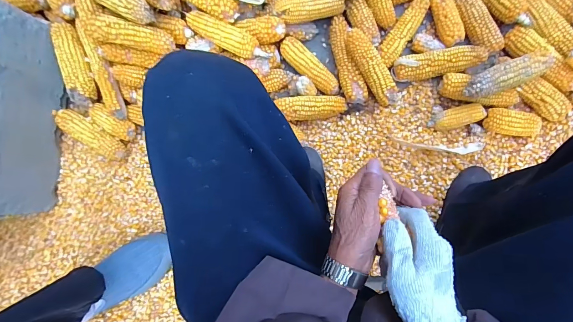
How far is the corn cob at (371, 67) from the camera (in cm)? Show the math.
Edge pixels: (348, 28), (393, 103)
Physical size ≈ 17.3 cm
Size in the image = sqrt((393 - 348)^2 + (103 - 28)^2) = 87 px
Focal length ≈ 320 px
Distance = focal length * physical size / size in the image = 320 * 17.3 / 87 = 63.6 cm
